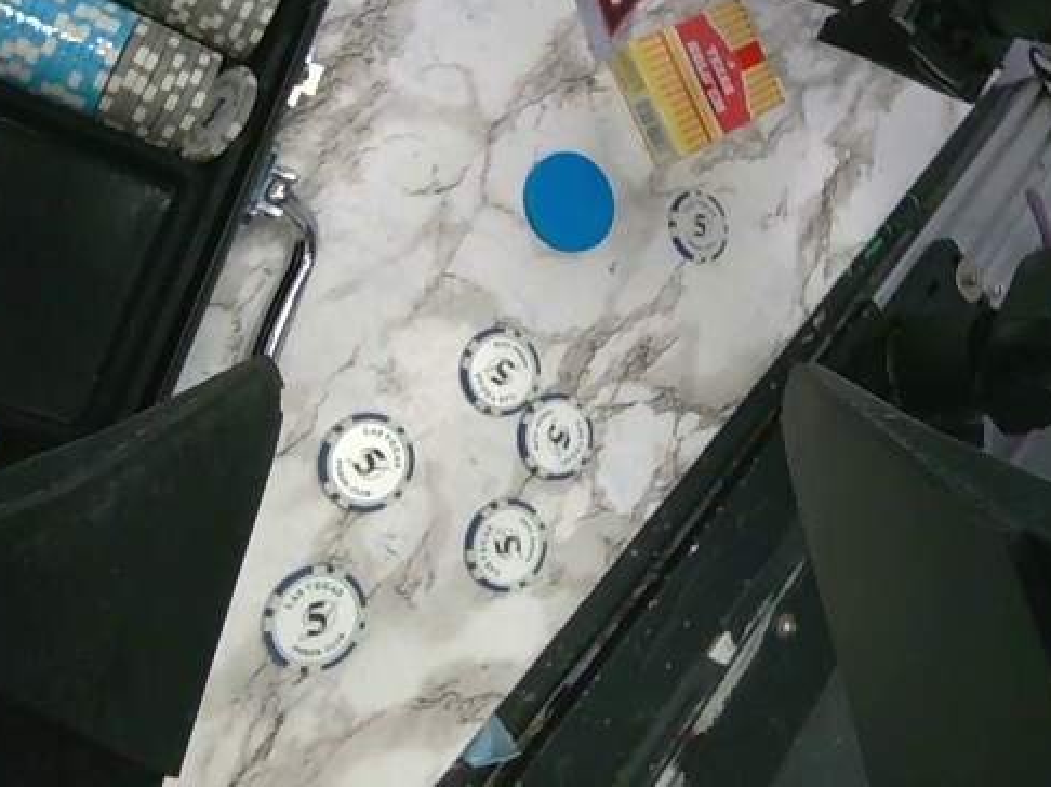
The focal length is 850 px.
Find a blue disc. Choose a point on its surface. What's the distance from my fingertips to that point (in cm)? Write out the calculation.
Where the fingertips would meet: pixel (529, 385), depth ≈ 14.9 cm
Blue disc: pixel (567, 193), depth ≈ 41.8 cm
Ahead = object depth − fingertip depth = 41.8 − 14.9 = 26.9 cm
Right of the fingertips ≈ 0.7 cm
Down from the fingertips ≈ -6.1 cm
Total distance = √(ahead² + right² + down²) = √(26.9² + 0.7² + (-6.1)²) = 27.6 cm
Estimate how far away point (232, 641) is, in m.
0.31
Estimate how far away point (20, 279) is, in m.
0.28
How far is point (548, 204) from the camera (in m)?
0.41
